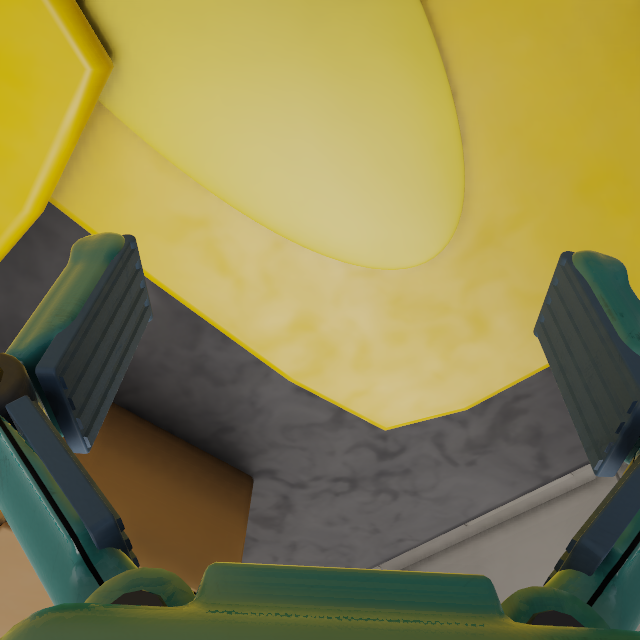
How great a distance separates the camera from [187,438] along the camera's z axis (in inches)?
14.72

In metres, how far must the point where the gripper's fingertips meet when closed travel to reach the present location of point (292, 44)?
0.111

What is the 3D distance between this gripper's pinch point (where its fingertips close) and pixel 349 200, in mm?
111

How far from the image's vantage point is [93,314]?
0.109m

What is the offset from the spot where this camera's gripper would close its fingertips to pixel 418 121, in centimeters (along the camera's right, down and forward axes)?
(3.2, -6.8, 8.1)

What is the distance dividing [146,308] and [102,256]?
21 millimetres

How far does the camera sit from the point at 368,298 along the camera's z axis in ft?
0.910

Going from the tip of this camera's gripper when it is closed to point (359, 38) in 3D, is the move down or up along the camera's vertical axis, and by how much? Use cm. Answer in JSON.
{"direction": "up", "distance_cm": 9.1}

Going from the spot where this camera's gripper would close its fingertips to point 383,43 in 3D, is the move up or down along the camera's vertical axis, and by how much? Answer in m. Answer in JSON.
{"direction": "up", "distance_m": 0.089}

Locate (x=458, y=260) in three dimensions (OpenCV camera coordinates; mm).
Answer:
(65, -28, 262)

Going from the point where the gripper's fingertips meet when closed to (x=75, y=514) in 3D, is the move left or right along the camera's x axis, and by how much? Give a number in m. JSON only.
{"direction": "left", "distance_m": 0.039}

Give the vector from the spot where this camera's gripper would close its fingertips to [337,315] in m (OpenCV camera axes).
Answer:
(0.003, 0.007, 0.149)

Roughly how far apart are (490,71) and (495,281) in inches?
3.83

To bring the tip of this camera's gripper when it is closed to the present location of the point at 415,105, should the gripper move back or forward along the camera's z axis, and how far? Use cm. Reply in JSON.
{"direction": "forward", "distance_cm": 7.7}

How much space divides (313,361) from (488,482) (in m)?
0.175

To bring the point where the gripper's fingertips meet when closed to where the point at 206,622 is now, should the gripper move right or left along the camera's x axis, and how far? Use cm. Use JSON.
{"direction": "left", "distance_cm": 1.7}

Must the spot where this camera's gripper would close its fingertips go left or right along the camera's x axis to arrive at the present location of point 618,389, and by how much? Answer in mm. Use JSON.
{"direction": "right", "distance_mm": 47}

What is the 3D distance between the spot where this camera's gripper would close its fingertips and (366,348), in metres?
0.165

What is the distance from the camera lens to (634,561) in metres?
0.076

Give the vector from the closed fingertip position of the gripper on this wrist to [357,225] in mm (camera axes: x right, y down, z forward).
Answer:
(11, -32, 110)
